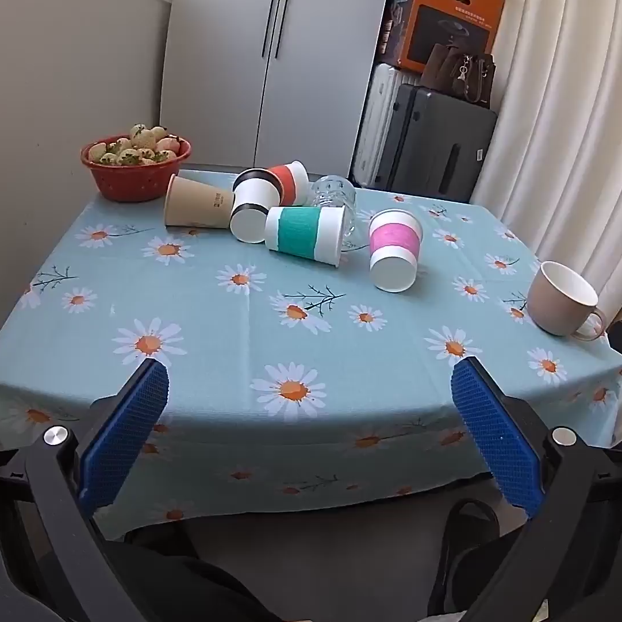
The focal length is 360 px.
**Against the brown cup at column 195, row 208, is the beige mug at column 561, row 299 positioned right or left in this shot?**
Right

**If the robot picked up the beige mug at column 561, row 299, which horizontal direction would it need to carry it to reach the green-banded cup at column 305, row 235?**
Left

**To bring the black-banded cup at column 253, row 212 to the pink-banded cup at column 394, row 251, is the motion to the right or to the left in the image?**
Right

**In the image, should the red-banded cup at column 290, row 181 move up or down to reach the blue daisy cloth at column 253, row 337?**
Down

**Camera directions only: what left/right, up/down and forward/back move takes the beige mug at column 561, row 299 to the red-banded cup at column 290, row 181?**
Left: 34.8cm; up: 16.8cm; forward: 16.0cm

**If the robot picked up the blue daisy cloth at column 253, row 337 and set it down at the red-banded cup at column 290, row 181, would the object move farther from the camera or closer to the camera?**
Farther

